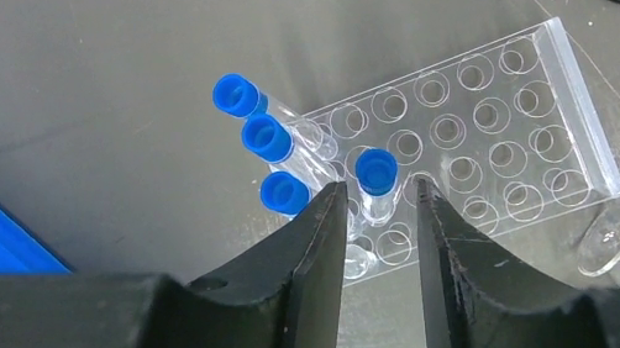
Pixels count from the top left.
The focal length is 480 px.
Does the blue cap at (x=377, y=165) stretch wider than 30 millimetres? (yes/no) No.
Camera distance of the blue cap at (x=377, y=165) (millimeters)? 152
